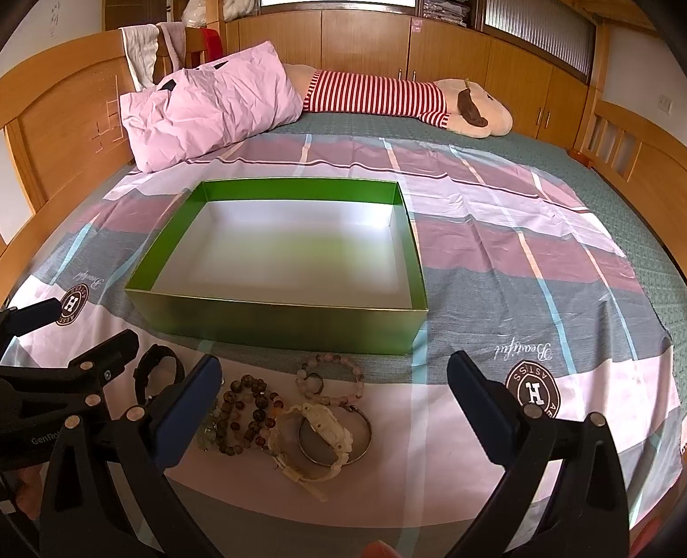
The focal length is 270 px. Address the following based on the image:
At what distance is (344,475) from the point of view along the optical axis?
6.83 inches

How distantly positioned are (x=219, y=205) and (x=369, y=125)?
611 mm

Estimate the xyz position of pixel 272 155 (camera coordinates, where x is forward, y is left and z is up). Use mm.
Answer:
(567, 163, 285)

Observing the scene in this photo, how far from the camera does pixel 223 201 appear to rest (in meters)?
0.36

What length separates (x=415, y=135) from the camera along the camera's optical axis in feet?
2.38

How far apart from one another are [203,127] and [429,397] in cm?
73.1

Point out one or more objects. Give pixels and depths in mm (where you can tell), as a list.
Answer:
- black watch (159, 374): 217 mm
- brown bead bracelet (247, 409)
- pink bead bracelet (331, 374)
- plaid bedspread (516, 254): 361 mm
- cream watch (318, 436)
- empty green box (277, 325): 218 mm

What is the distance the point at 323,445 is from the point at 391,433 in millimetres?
58

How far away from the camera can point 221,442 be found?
183mm

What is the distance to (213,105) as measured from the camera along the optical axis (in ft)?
1.75

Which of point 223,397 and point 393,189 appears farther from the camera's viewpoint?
point 393,189

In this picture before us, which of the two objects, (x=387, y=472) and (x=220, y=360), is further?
(x=220, y=360)

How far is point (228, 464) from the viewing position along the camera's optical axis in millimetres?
171

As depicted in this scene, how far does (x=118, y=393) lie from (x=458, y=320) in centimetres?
37.7

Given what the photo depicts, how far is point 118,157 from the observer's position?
1.666ft

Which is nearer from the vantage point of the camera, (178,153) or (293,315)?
(293,315)

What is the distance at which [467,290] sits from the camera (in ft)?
1.01

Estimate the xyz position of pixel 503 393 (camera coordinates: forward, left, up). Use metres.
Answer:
(0.075, -0.055, -0.039)
